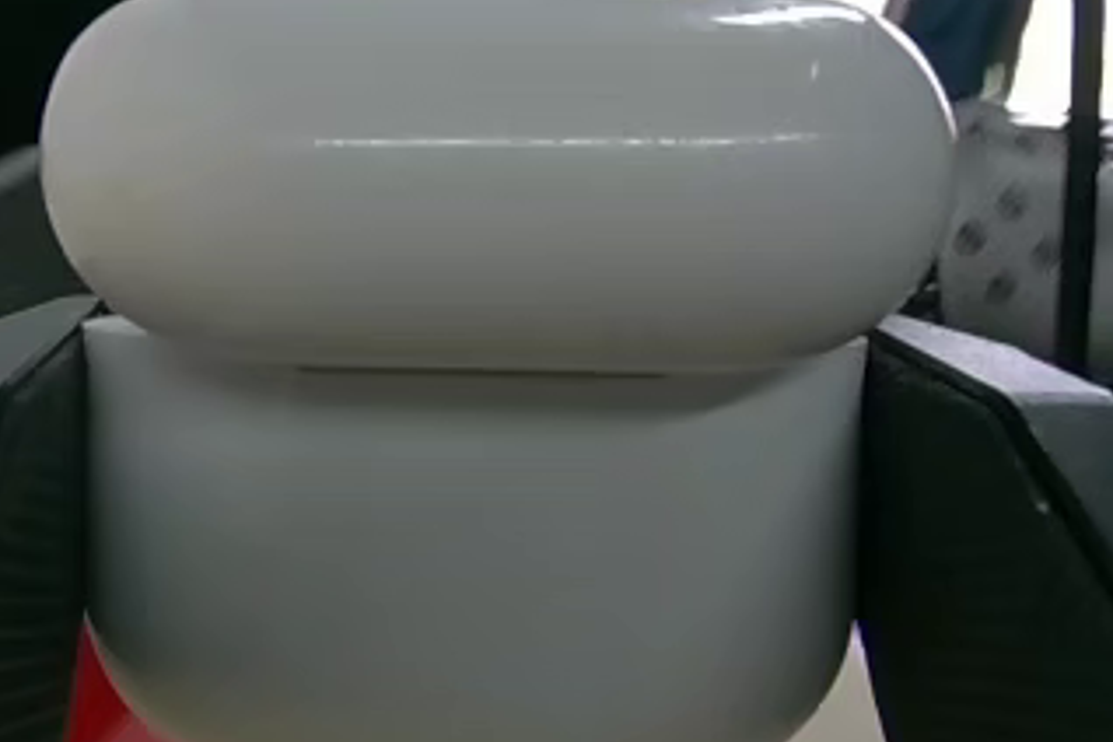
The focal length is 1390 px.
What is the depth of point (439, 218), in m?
0.08
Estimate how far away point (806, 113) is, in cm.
7.8
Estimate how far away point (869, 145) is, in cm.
7.8
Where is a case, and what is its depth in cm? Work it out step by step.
Pixel: (481, 505)
Opposite edges: (92, 385), (859, 385)
Size in pixels = 859 − 92 = 767 px
True size ≈ 4.9 cm
Depth = focal length × true size ÷ size in pixels = 1390 × 4.9 ÷ 767 = 8.9 cm
